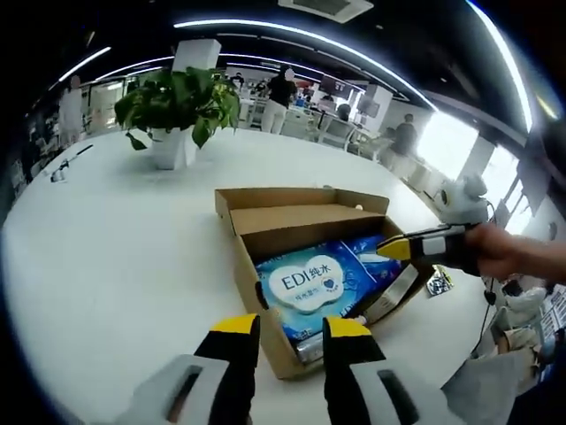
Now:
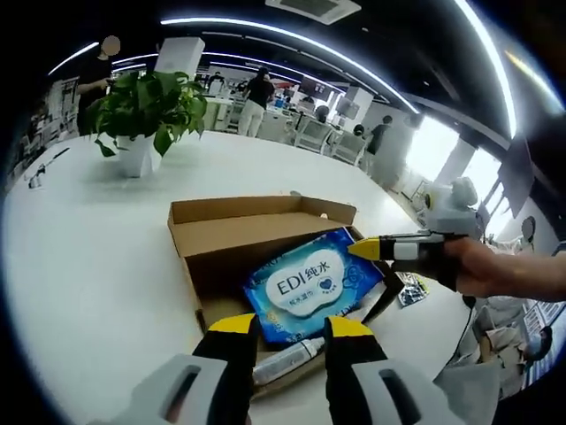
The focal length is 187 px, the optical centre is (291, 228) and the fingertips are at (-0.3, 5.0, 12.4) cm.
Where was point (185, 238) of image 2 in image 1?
[239, 219]
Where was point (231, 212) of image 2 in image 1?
[275, 200]
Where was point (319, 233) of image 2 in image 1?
[358, 220]
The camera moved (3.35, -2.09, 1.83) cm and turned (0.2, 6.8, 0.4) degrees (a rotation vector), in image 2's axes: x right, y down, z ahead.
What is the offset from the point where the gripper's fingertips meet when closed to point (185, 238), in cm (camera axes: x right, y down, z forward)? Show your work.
Same point in image 1: (239, 219)
Lens distortion: too large to triangulate
Estimated depth: about 21.7 cm
Right of the camera: about -14.0 cm
Down from the camera: about 1.3 cm
Offset = (right, down, depth) - fingertips = (-14.0, 1.3, 21.7) - (-0.3, 5.0, 12.4) = (-13.7, -3.7, 9.3) cm
Between the fingers? no
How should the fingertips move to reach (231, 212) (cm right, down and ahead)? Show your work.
Same point in image 1: (275, 200)
Lens distortion: too large to triangulate
Estimated depth: about 34.5 cm
Right of the camera: about -11.5 cm
Down from the camera: about -3.2 cm
Offset = (right, down, depth) - fingertips = (-11.5, -3.2, 34.5) - (-0.3, 5.0, 12.4) = (-11.2, -8.2, 22.1) cm
Between the fingers? no
